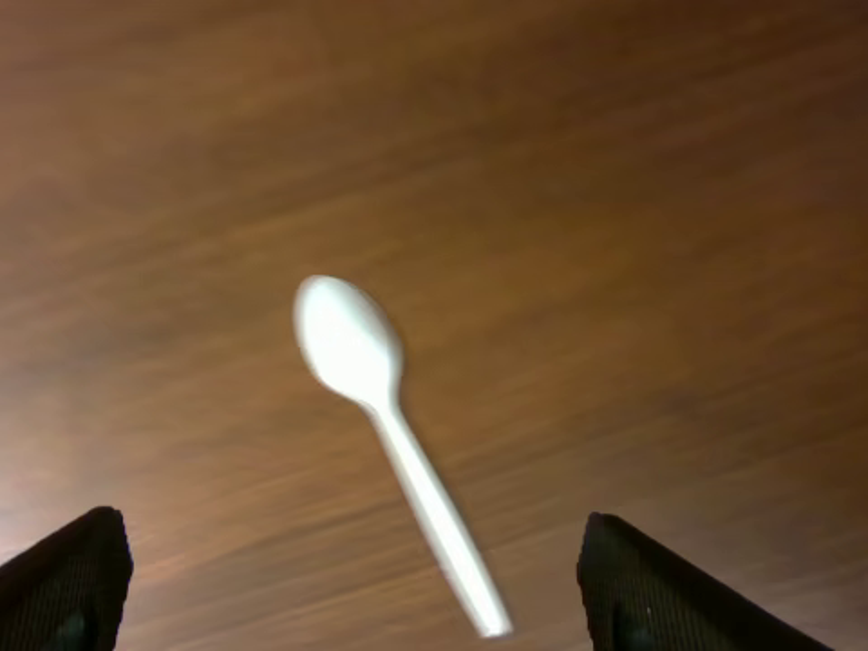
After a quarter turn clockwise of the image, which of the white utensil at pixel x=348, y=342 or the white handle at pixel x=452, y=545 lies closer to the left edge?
the white handle

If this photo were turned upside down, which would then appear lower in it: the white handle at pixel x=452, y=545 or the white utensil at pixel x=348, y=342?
the white utensil

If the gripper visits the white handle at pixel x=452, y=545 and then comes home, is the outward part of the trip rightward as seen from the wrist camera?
yes

